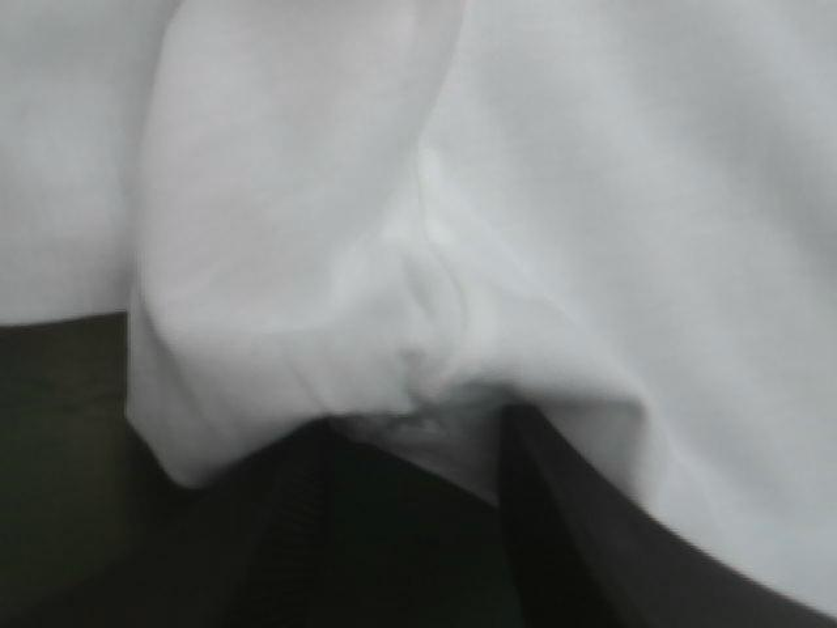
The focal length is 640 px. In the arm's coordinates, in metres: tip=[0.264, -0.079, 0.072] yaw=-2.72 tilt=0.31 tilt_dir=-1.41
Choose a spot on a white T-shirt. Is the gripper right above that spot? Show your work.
White T-shirt: pixel (326, 263)
Going straight down, the gripper lands at: (422, 451)
Gap right in the picture ≈ -0.017 m
Gap up in the picture ≈ 0.036 m
Picture right, in the arm's axes = (cos(yaw), sin(yaw)) = (cos(-2.72), sin(-2.72)) = (-0.912, -0.409)
Picture up, in the arm's axes = (-sin(yaw), cos(yaw)) = (0.409, -0.912)
Move = gap right × picture right + gap up × picture up = -0.017 × (-0.912, -0.409) + 0.036 × (0.409, -0.912) = (0.030, -0.026) m
New position = tip + move = (0.264, -0.079) + (0.030, -0.026) = (0.294, -0.105) m
Distance to move = √(0.030² + (-0.026)²) = 0.040 m
Lined up (within 0.02 m)? 0.040 ≥ 0.02, so no
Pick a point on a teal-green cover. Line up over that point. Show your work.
Teal-green cover: pixel (54, 432)
Going straight down, the gripper lands at: (422, 451)
Gap right in the picture ≈ -0.063 m
Gap up in the picture ≈ 0.009 m
Picture right, in the arm's axes = (cos(yaw), sin(yaw)) = (cos(-2.72), sin(-2.72)) = (-0.912, -0.409)
Picture up, in the arm's axes = (-sin(yaw), cos(yaw)) = (0.409, -0.912)
Move = gap right × picture right + gap up × picture up = -0.063 × (-0.912, -0.409) + 0.009 × (0.409, -0.912) = (0.061, 0.018) m
New position = tip + move = (0.264, -0.079) + (0.061, 0.018) = (0.325, -0.061) m
Distance to move = √(0.061² + 0.018²) = 0.064 m
Lined up to begin with (within 0.02 m)? 0.064 ≥ 0.02, so no
